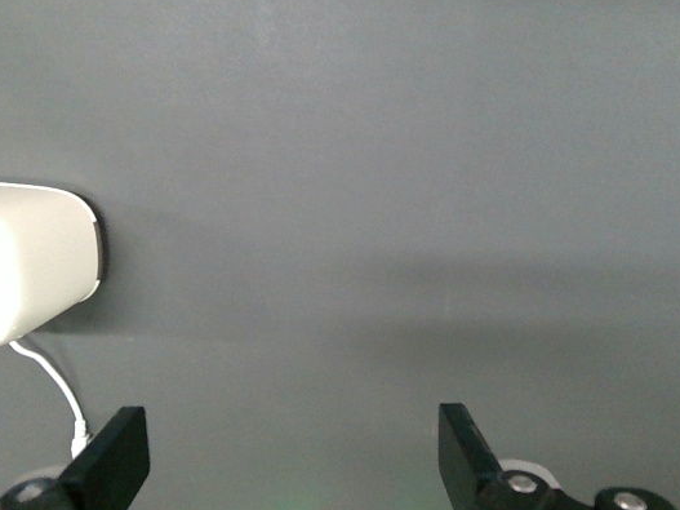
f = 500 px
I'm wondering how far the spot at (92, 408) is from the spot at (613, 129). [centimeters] 69.2 centimeters
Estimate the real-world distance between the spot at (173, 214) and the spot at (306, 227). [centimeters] 15.2 centimeters
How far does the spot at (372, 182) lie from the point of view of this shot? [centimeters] 54.2 centimeters
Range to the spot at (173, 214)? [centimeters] 56.1 centimeters
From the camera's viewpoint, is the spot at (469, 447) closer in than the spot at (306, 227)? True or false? true
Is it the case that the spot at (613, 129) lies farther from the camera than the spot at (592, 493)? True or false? false
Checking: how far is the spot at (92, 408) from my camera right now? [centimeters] 63.1 centimeters
